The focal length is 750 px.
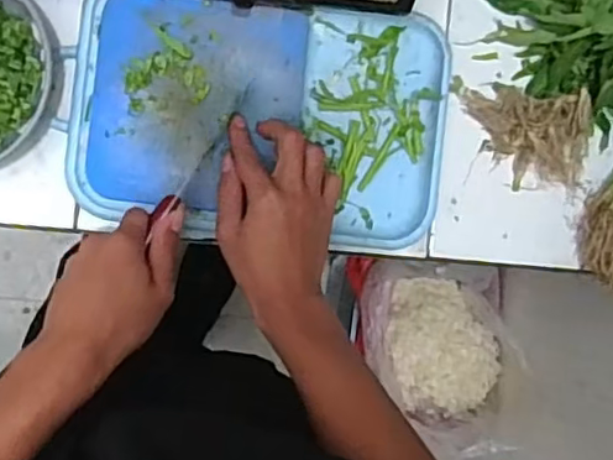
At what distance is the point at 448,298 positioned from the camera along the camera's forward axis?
114.1 cm

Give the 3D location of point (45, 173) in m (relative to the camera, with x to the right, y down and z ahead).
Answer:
(-0.214, -0.046, 0.603)

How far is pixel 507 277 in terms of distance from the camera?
1127mm

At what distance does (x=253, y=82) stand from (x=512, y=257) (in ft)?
0.920

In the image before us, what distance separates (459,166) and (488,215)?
0.053 m

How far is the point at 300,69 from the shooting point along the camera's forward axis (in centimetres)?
61.2

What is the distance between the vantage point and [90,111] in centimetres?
58.6

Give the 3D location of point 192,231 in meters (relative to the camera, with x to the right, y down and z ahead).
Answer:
(-0.093, 0.001, 0.604)

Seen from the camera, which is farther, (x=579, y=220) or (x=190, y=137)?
(x=579, y=220)

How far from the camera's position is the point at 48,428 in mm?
449

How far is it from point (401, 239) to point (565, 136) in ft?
0.571

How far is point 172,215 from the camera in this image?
54.5cm

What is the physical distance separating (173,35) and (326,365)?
28.6 centimetres

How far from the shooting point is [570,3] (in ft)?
2.073

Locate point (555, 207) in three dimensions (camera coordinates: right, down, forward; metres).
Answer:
(0.221, -0.021, 0.671)

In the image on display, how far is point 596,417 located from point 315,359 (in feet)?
1.773

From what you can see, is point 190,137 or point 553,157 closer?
point 190,137

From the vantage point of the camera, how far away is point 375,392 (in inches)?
19.88

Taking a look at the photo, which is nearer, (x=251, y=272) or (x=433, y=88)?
(x=251, y=272)

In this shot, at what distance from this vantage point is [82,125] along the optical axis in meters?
0.587

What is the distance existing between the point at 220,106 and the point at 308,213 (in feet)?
0.389
